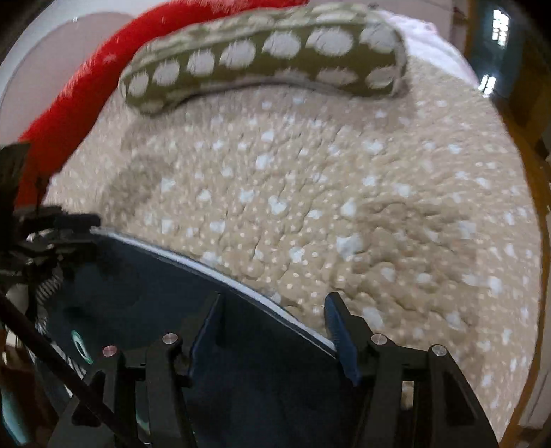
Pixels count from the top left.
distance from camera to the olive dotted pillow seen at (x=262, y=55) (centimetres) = 18.4
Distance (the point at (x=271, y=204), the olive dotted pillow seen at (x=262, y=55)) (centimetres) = 17.1
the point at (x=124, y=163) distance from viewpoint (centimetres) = 24.0
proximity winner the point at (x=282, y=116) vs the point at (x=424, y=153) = point at (x=424, y=153)
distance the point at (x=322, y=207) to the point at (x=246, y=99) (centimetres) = 18.0
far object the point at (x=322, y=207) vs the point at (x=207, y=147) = point at (x=207, y=147)
